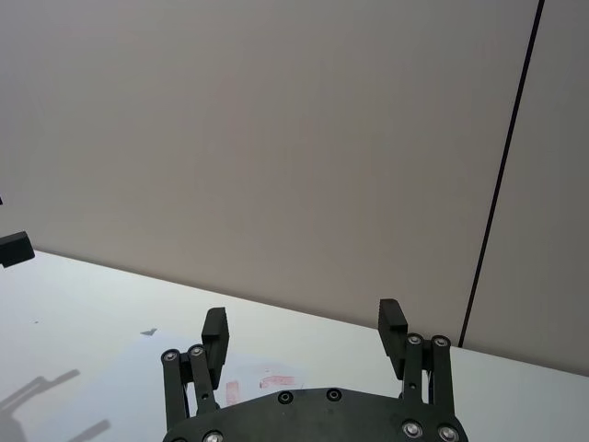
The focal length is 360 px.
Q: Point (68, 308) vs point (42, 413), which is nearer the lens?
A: point (42, 413)
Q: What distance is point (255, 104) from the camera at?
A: 0.467 m
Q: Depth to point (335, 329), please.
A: 0.463 m
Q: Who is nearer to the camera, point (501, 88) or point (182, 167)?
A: point (501, 88)
